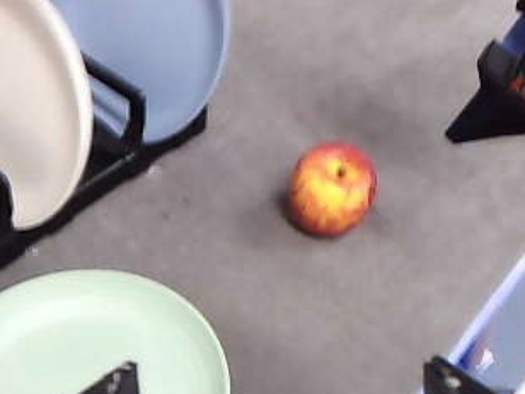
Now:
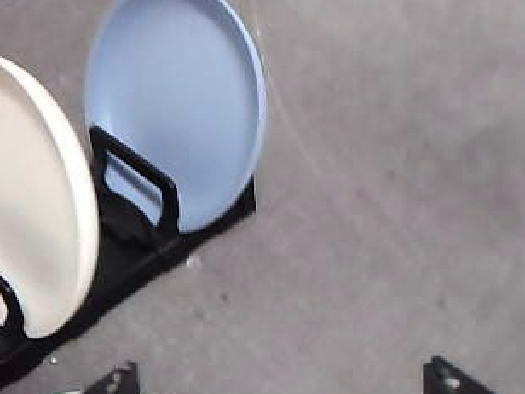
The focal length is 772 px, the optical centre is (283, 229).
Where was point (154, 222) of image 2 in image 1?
[119, 133]
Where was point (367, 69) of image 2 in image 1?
[294, 10]
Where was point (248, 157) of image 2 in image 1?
[210, 78]
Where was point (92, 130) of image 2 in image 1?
hidden
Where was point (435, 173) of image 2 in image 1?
[360, 102]
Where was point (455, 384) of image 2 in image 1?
on the gripper
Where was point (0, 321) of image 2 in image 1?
out of view
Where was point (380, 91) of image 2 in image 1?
[308, 30]
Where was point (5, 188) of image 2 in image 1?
out of view
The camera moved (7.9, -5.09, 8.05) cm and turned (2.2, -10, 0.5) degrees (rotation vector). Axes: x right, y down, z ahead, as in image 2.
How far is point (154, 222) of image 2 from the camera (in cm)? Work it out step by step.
In image 1: (119, 133)
Lens distortion: small
Corrected for the turn = (119, 133) rotated by (-2.2, 10, -0.5) degrees = (256, 166)
Disparity in x = 256 - 154 = 102 px
Pixels from centre = 256 - 283 = -27 px
Depth = (focal length * move right - pixels from centre * move ahead) / disparity = (772 * 7.9 - (-27) * 8.05) / 102 = (6098.8 - (-217.35)) / 102 = 6316.15 / 102 = 61.9 cm
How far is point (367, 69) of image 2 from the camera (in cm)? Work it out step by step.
In image 1: (294, 10)
Lens distortion: small
Corrected for the turn = (294, 10) rotated by (-2.2, 10, -0.5) degrees = (428, 38)
Disparity in x = 428 - 367 = 61 px
Pixels from centre = 428 - 283 = 145 px
Depth = (focal length * move right - pixels from centre * move ahead) / disparity = (772 * 7.9 - 145 * 8.05) / 61 = (6098.8 - 1167.25) / 61 = 4931.55 / 61 = 80.8 cm
